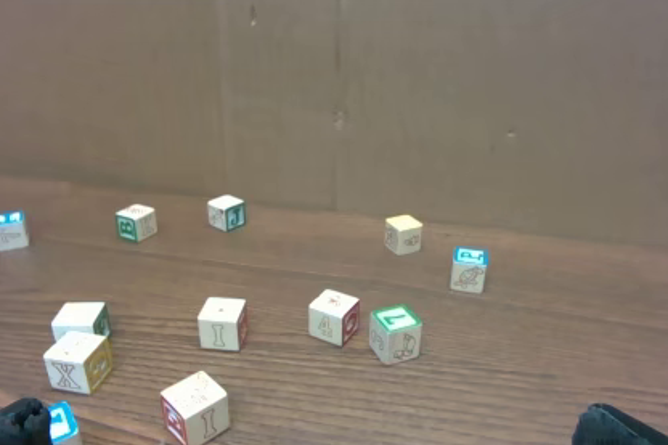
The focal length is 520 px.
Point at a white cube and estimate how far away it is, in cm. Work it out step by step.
Location: (196, 415)
Edges: (167, 427), (224, 391)
Size in pixels = √((224 − 167)² + (427 − 391)²) = 67 px
Physical size ≈ 4.0 cm
Depth = focal length × physical size ÷ size in pixels = 520 × 4.0 ÷ 67 = 31.0 cm
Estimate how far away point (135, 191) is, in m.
0.714
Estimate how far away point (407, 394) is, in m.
0.362
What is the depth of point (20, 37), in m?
0.673
